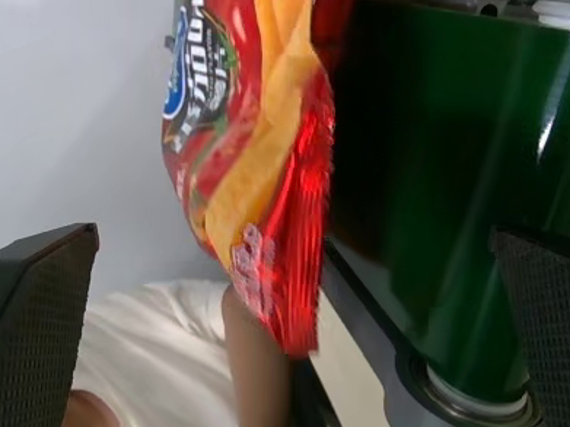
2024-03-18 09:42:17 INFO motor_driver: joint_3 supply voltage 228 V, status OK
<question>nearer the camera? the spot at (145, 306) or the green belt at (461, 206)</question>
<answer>The green belt at (461, 206).</answer>
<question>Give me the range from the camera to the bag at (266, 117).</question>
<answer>12.1 centimetres.</answer>
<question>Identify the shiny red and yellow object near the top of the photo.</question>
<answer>It is a red and yellow snack bag with a crimped end.</answer>
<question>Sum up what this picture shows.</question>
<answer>A gripper's view shows a shiny snack bag beside a dark green conveyor-like surface, with a person in white partly in view.</answer>
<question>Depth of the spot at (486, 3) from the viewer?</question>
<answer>11.2 centimetres.</answer>
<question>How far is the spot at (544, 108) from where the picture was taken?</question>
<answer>9.8 centimetres.</answer>
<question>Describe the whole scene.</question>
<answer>A red and yellow snack bag hangs in view between two dark, textured gripper fingers at the edges of the photo. A glossy dark green surface that looks like a conveyor belt runs along the right side. Someone in a white top is partly visible at the lower left, in front of a pale background.</answer>
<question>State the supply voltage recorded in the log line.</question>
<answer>228 V</answer>
